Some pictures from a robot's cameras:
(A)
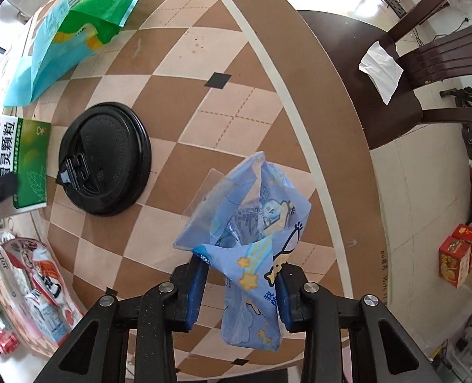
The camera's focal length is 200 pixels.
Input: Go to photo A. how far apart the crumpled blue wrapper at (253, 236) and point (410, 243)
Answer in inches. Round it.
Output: About 50 inches.
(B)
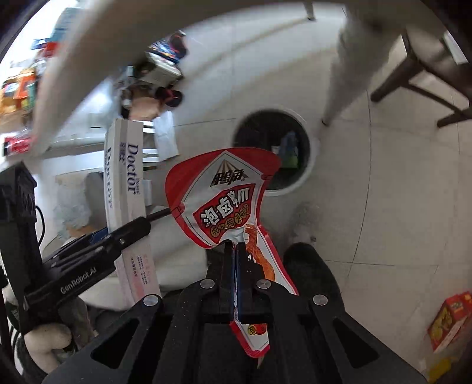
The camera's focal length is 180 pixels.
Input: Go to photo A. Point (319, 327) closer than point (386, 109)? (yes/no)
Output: Yes.
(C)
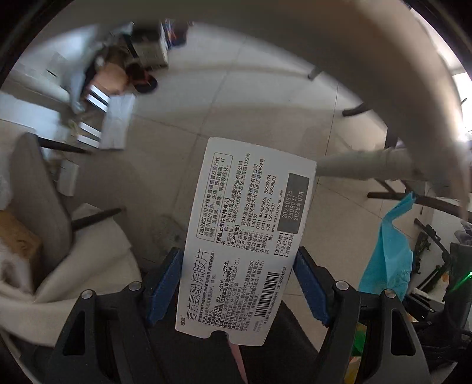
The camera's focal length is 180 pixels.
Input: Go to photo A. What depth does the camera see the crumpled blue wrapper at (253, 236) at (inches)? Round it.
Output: About 4 inches.
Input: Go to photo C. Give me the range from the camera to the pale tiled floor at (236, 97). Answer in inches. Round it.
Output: About 27 inches.
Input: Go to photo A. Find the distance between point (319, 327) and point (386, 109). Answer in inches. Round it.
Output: About 22 inches.
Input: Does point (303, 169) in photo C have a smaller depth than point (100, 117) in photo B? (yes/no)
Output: Yes.
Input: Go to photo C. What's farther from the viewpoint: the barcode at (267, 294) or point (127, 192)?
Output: Point (127, 192).
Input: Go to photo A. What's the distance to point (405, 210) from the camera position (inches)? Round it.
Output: About 32 inches.
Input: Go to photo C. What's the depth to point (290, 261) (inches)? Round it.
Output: About 5 inches.
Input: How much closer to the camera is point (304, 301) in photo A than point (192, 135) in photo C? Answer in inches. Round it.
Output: 25 inches.
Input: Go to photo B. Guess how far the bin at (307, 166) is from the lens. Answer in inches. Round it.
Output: About 17 inches.
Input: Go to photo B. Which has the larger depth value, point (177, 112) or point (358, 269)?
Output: Point (177, 112).
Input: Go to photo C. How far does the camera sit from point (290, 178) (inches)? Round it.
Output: About 5 inches.
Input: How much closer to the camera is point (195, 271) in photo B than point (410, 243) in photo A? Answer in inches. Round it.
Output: 7 inches.
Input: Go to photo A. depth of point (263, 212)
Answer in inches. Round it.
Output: About 4 inches.
